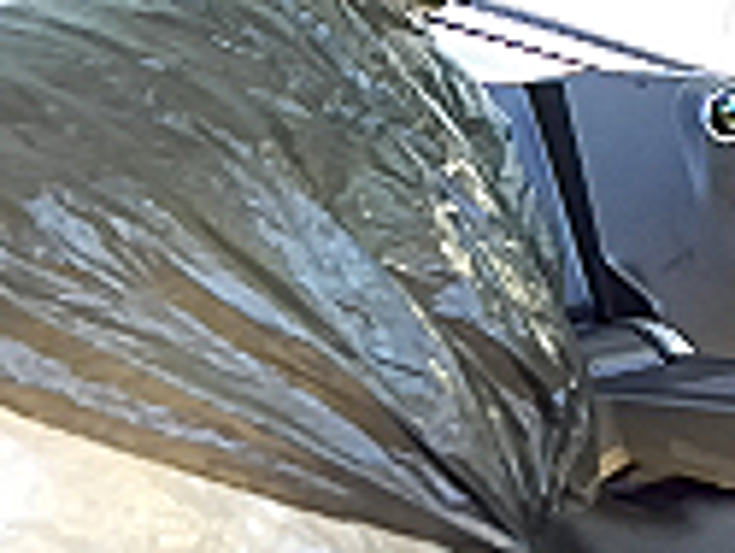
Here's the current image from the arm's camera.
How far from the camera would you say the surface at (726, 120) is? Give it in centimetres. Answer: About 52.4 centimetres
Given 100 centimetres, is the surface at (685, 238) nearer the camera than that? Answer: Yes
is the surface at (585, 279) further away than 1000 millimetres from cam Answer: No
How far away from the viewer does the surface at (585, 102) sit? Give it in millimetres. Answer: About 504 millimetres
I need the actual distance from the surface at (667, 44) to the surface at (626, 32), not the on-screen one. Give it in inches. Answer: About 3.4 inches
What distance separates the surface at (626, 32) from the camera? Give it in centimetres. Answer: About 85.3 centimetres
